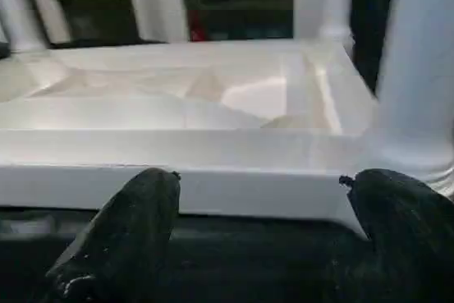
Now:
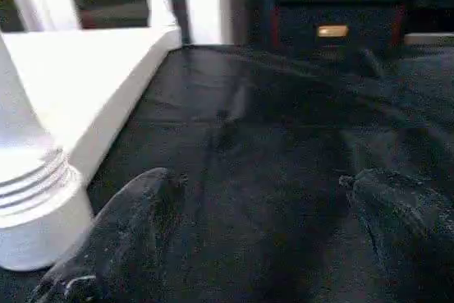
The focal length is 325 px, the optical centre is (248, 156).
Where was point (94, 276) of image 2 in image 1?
on the gripper
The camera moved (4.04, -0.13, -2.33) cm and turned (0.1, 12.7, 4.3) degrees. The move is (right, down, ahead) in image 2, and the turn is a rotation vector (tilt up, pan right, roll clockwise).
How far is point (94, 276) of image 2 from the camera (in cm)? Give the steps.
Same point in image 1: it moves with the camera, so can't triangulate
Estimated depth ~ 6.1 cm
